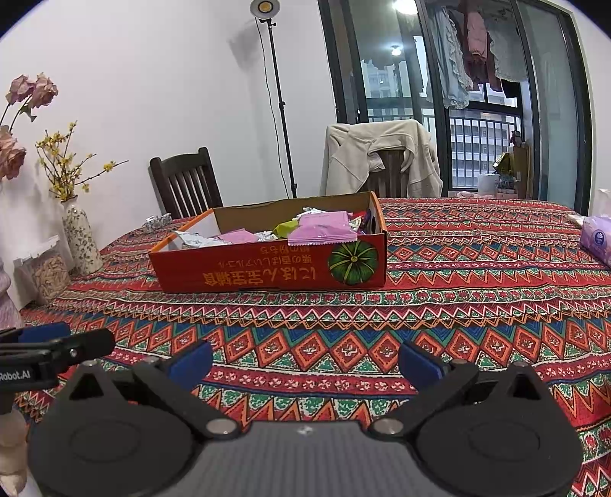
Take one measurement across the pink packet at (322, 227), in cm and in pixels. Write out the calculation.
Real size: about 6.6 cm
Endpoints: (294, 229), (351, 226)
Apparent size = sqrt((351 - 294)^2 + (229 - 226)^2) = 57 px
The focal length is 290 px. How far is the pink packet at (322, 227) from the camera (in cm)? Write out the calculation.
Depth = focal length * real size / apparent size = 290 * 6.6 / 57 = 33.6 cm
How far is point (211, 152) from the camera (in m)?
1.326
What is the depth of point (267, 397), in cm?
21.6
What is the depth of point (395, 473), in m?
0.041
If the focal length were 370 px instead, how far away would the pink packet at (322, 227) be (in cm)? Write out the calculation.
Depth = focal length * real size / apparent size = 370 * 6.6 / 57 = 42.8 cm
